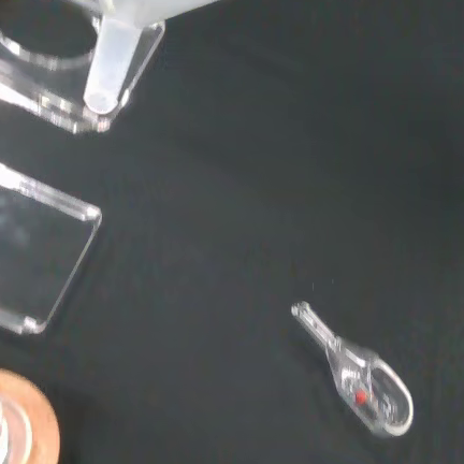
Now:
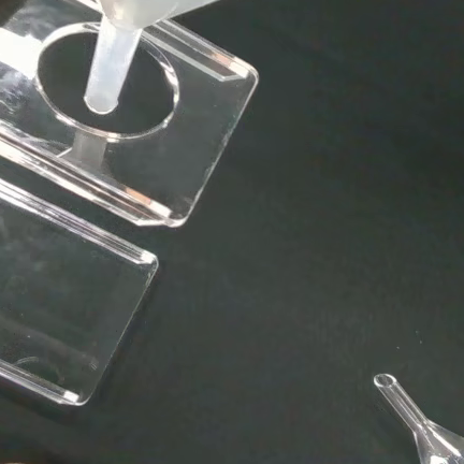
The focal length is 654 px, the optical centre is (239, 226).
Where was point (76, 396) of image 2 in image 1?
[34, 326]
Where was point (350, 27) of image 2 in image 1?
[268, 24]
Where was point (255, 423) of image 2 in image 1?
[190, 346]
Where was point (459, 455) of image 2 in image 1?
[363, 366]
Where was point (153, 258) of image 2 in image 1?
[97, 213]
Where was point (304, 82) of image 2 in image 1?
[228, 70]
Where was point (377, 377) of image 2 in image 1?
[294, 306]
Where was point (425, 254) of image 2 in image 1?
[336, 210]
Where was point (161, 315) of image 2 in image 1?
[106, 260]
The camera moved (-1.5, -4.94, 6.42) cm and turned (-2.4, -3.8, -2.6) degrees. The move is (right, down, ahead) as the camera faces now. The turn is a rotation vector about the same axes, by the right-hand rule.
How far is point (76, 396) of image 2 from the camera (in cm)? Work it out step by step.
In image 1: (34, 326)
Lens distortion: small
Corrected for the turn = (34, 326) rotated by (2.4, 3.8, 2.6) degrees = (78, 288)
Parallax in y = 288 − 396 = -108 px
Pixels from centre = 288 − 226 = 62 px
Depth = (focal length × move down − pixels from centre × move ahead) ÷ parallax = (654 × (-4.94) − 62 × 6.42) ÷ (-108) = (-3230.76 − 398.04) ÷ (-108) = -3628.8 ÷ (-108) = 33.6 cm
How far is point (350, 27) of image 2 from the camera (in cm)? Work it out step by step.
In image 1: (268, 24)
Lens distortion: small
Corrected for the turn = (268, 24) rotated by (2.4, 3.8, 2.6) degrees = (322, -5)
Parallax in y = -5 − 27 = -32 px
Pixels from centre = -5 − 226 = -231 px
Depth = (focal length × move down − pixels from centre × move ahead) ÷ parallax = (654 × (-4.94) − (-231) × 6.42) ÷ (-32) = (-3230.76 − (-1483.02)) ÷ (-32) = -1747.74 ÷ (-32) = 54.6 cm
